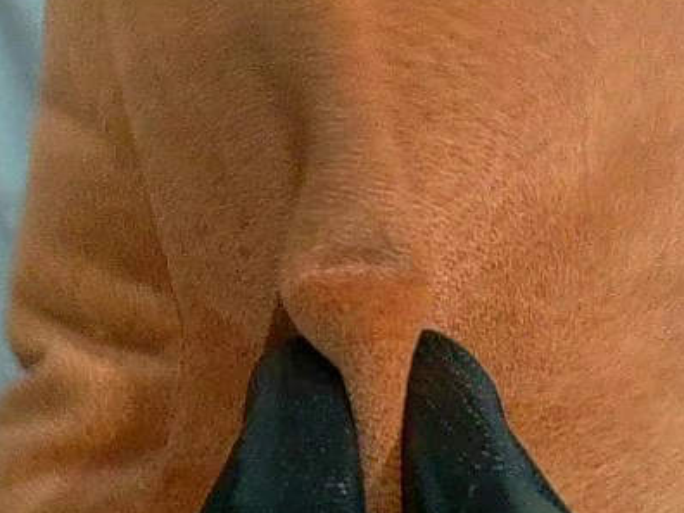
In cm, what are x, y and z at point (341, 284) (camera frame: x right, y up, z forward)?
(0.0, -0.3, 7.8)

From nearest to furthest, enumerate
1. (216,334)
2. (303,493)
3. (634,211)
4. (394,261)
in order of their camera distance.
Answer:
(303,493), (394,261), (216,334), (634,211)

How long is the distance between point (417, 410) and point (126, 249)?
73 mm

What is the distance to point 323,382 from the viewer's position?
7.4 centimetres

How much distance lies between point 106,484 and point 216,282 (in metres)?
0.036

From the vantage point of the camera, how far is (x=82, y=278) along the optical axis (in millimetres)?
128

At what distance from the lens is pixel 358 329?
7.6 cm

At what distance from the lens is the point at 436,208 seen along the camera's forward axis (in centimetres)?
10.6

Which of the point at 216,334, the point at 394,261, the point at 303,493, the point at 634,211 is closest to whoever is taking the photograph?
the point at 303,493

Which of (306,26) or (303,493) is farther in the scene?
(306,26)

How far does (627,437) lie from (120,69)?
0.109m

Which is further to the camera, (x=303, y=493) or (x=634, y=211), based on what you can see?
(x=634, y=211)

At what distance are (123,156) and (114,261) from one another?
0.020 meters

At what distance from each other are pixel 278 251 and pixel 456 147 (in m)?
0.033

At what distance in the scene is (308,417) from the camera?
0.225 feet

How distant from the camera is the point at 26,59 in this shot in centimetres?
16.7

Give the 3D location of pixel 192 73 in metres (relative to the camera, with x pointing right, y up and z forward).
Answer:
(-0.025, 0.031, 0.119)

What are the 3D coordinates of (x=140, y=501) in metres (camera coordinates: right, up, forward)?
(-0.029, -0.035, 0.095)

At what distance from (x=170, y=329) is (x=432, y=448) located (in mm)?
61

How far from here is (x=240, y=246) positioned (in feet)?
0.350

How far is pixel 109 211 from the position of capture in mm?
129

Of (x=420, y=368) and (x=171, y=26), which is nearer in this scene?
(x=420, y=368)

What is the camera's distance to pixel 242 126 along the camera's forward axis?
0.110m
